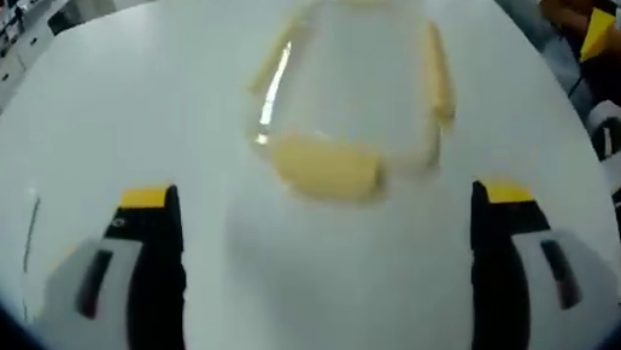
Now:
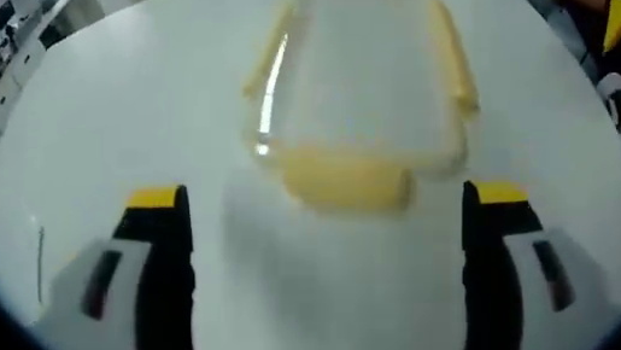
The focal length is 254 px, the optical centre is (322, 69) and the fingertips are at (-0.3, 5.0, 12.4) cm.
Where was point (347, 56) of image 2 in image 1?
[343, 66]
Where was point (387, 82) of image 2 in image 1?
[375, 90]
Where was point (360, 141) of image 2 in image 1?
[346, 137]
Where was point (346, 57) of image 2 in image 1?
[342, 66]
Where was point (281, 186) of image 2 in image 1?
[277, 175]
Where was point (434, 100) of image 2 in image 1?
[416, 109]
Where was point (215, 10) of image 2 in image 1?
[226, 15]
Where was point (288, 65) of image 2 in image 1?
[291, 70]
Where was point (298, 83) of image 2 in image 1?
[297, 86]
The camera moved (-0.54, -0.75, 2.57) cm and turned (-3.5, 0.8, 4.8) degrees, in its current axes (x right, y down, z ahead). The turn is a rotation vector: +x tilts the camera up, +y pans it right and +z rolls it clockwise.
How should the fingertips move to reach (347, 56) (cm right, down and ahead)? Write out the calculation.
Match in image 1: (343, 66)
Lens distortion: small
Corrected for the turn = (343, 66) rotated by (3.5, -0.8, -4.8) degrees = (339, 49)
Disparity in x = 339 − 347 = -8 px, too small to triangulate
Depth by eye ≈ 19.8 cm
Right of the camera = (x − centre x) × depth ÷ focal length = (347 − 322) × 19.8 ÷ 254 = 1.9 cm
Down from the camera = (y − centre y) × depth ÷ focal length = (56 − 69) × 19.8 ÷ 254 = -1.0 cm
Offset = (right, down, depth) − fingertips = (1.9, -1.0, 19.8) − (-0.3, 5.0, 12.4) = (2.2, -6.0, 7.4) cm
Between the fingers? no
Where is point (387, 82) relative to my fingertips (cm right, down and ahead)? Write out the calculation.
Match in image 1: (375, 90)
Lens distortion: small
Corrected for the turn = (375, 90) rotated by (3.5, -0.8, -4.8) degrees = (372, 70)
Disparity in x = 372 − 387 = -15 px
Pixels from centre = 372 − 322 = 50 px
Depth = (focal length × move right − pixels from centre × move ahead) ÷ disparity = (254 × (-0.54) − 50 × 2.57) ÷ (-15) = (-137.16 − 128.5) ÷ (-15) = -265.66 ÷ (-15) = 17.7 cm
Right of the camera ≈ 4.7 cm
Down from the camera ≈ 0.9 cm
Offset = (right, down, depth) − fingertips = (4.7, 0.9, 17.7) − (-0.3, 5.0, 12.4) = (5.0, -4.1, 5.3) cm
Between the fingers? no
